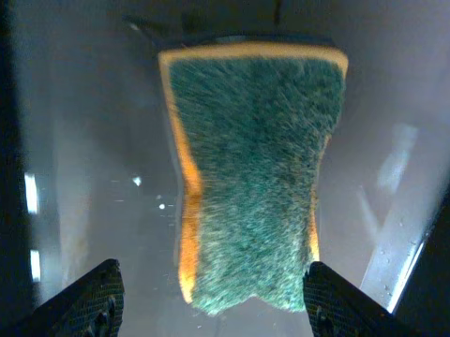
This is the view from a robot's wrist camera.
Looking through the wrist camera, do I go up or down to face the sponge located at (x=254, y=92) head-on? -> up
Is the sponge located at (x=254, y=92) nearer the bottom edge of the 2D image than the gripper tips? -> no
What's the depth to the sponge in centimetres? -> 8.6
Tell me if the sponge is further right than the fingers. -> yes
